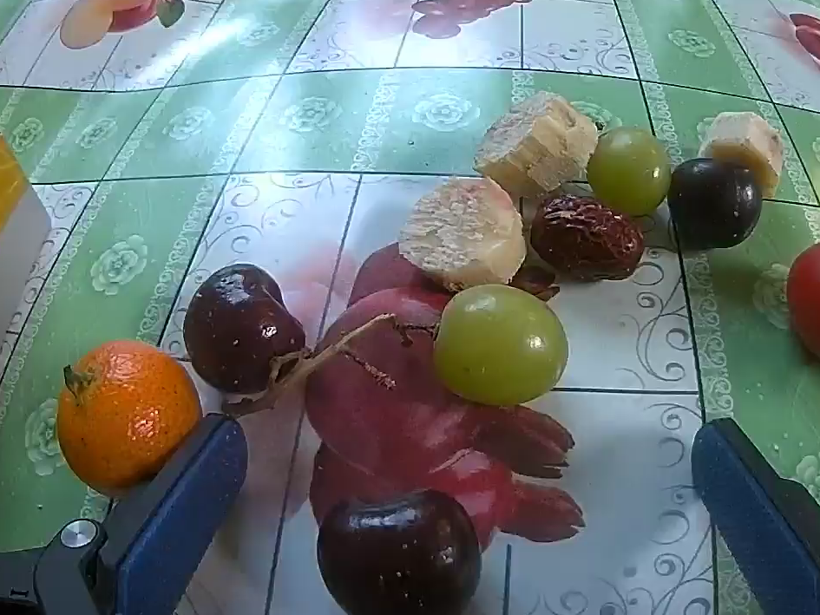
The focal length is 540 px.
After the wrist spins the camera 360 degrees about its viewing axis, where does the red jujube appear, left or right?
Right
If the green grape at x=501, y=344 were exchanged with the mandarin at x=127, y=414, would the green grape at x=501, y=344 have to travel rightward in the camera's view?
No
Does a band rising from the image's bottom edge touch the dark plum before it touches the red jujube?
Yes
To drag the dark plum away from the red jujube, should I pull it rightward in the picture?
No
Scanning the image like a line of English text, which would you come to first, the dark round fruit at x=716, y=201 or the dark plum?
The dark plum
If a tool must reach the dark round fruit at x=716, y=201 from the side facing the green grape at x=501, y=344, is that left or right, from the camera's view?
Left
